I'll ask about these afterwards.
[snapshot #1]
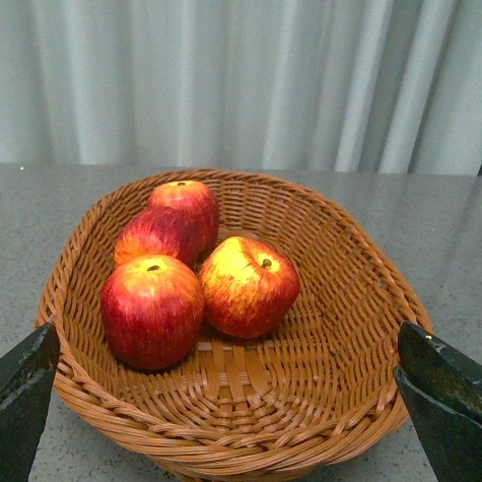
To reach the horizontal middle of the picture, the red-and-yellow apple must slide right.
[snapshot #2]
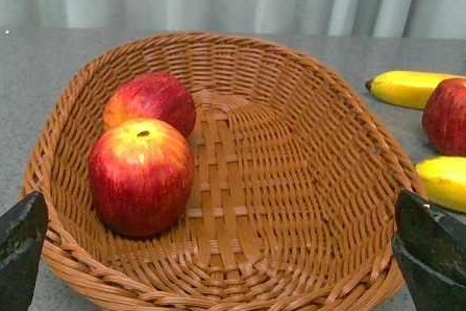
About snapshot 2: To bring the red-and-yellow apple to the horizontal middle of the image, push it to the right.
